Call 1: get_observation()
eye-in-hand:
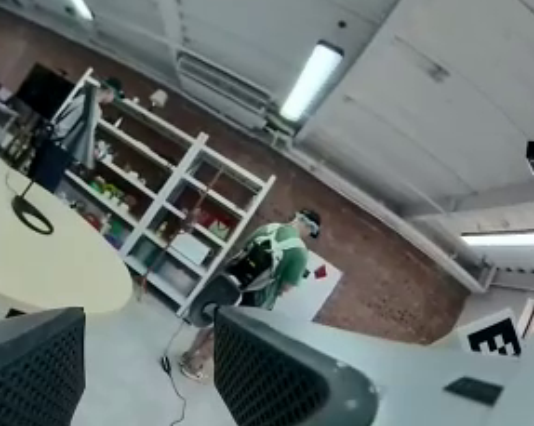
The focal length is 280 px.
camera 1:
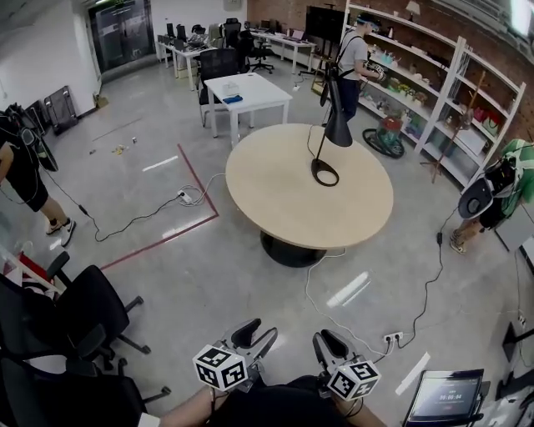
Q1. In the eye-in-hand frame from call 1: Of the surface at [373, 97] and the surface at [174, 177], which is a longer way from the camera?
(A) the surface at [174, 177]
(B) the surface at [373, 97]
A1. A

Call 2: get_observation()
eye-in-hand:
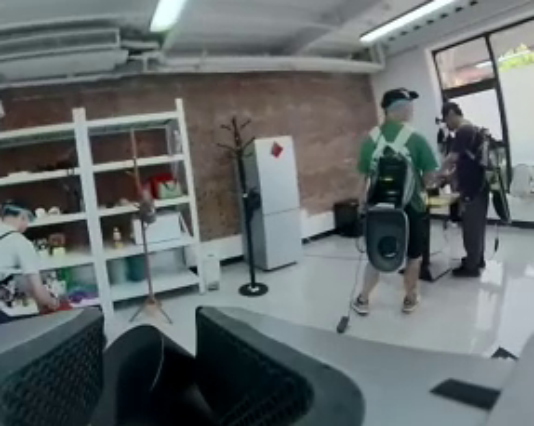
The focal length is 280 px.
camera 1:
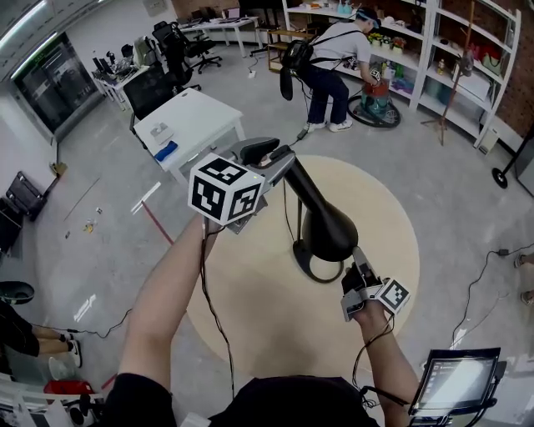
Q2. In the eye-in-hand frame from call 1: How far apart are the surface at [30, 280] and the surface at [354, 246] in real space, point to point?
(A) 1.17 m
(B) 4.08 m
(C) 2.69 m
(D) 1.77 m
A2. B

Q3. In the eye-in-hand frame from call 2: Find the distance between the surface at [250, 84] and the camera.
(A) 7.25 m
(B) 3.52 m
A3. B

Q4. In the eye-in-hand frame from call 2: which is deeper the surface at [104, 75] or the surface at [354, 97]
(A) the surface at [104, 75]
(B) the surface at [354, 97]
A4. B

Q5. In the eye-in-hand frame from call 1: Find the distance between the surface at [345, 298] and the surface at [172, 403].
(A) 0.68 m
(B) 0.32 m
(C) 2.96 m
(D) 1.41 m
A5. C

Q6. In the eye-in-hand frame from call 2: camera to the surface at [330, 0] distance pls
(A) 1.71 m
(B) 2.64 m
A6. B

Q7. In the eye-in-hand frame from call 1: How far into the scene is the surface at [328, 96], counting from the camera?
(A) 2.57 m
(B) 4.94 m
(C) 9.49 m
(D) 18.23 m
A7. A

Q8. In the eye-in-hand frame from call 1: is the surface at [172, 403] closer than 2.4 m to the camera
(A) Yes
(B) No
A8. A

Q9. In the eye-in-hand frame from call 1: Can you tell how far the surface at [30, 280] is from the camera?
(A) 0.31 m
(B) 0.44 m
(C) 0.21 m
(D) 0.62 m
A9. B

